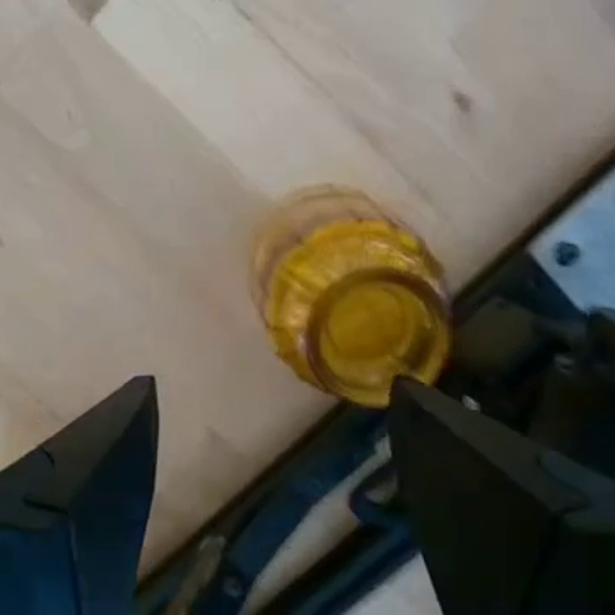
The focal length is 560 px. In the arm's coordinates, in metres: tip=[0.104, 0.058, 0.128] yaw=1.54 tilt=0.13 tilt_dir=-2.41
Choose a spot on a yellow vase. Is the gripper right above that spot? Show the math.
Yellow vase: at (356, 311)
Going straight down, the gripper lands at: (288, 269)
Offset right in the image ≈ 0.017 m
Offset up in the image ≈ 0.009 m (measured parallel to the ground, though from here the point appears below the landing spot)
Image right, in the arm's axes = (cos(yaw), sin(yaw)) = (cos(1.54), sin(1.54)) = (0.031, 1.000)
Image up, in the arm's axes = (-sin(yaw), cos(yaw)) = (-1.000, 0.031)
Move = offset right × image right + offset up × image up = 0.017 × (0.031, 1.000) + 0.009 × (-1.000, 0.031) = (-0.008, 0.017) m
New position = tip + move = (0.104, 0.058) + (-0.008, 0.017) = (0.096, 0.075) m
Length of the move = √((-0.008)² + 0.017²) = 0.019 m
Lined up (within 0.02 m)? 0.019 < 0.02, so yes
